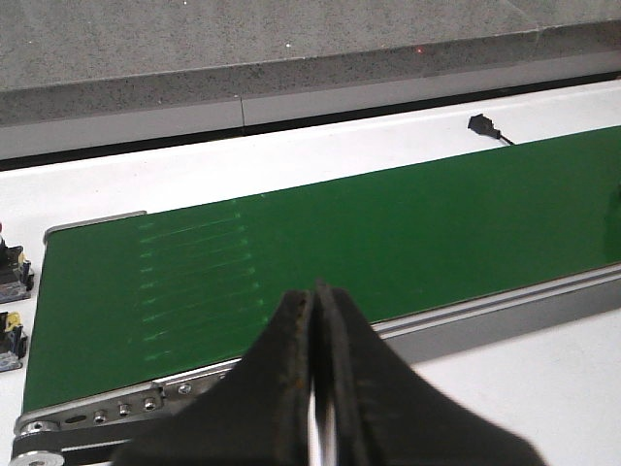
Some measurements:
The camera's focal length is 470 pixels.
Between the spot at 256,109 and the spot at 346,361, the lens is nearest to the spot at 346,361.
Seen from the camera, the spot at 136,350 lies at a depth of 305 millimetres.
In this photo, of the spot at 421,111 and the spot at 53,118, the more distant one is the spot at 421,111.
The spot at 274,26 appears at a camera distance of 586 millimetres.
The spot at 251,203 lies at roughly 402 millimetres from the camera.
